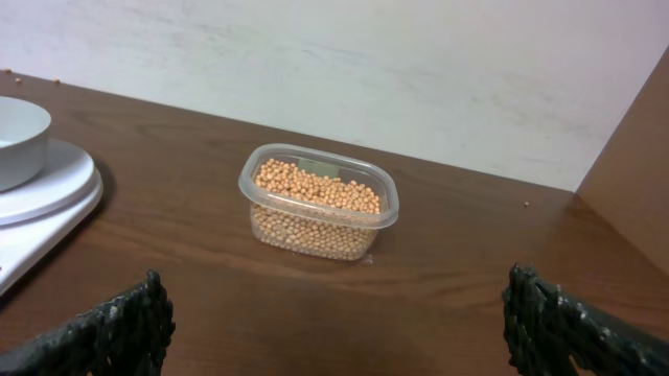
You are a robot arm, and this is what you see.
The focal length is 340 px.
**On a centred gripper, which side is a bumper pad against the white scale at (x=52, y=202) least needed, left or right?
[a] left
[b] right**
[b] right

**Which side edge, right or left, could the white scale at (x=52, y=202) reach with the shorter sideways trip?
[a] right
[b] left**
[b] left

